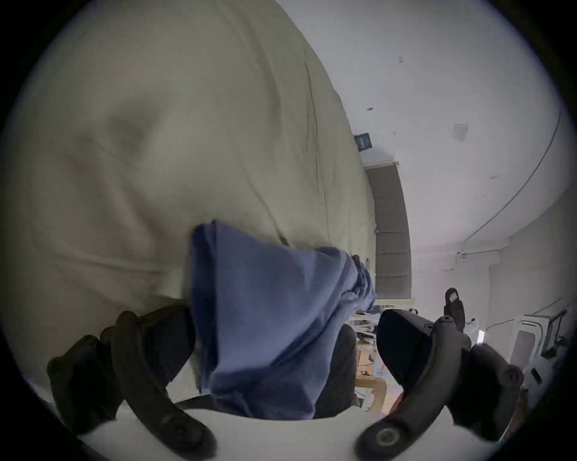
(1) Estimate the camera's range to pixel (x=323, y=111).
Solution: 35 centimeters
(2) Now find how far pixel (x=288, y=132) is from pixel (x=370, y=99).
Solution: 111 centimeters
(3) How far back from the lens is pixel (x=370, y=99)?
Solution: 81 centimeters
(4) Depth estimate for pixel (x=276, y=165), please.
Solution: 17 centimeters
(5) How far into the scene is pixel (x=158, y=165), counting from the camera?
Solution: 7 centimeters
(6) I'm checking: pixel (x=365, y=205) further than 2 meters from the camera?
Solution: no
